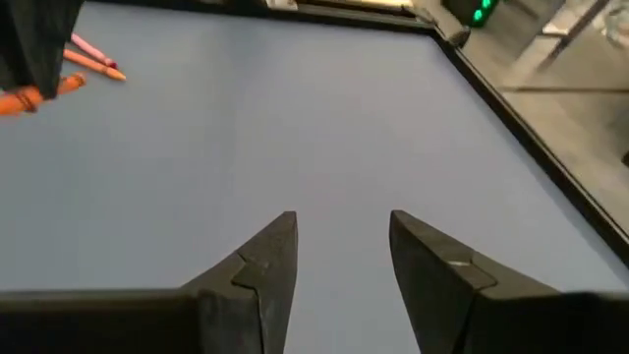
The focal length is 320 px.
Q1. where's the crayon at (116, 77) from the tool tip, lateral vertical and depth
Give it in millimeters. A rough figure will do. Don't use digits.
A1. left by two hundred twenty-five millimetres, then up by thirty-five millimetres, then forward by two hundred sixty-five millimetres

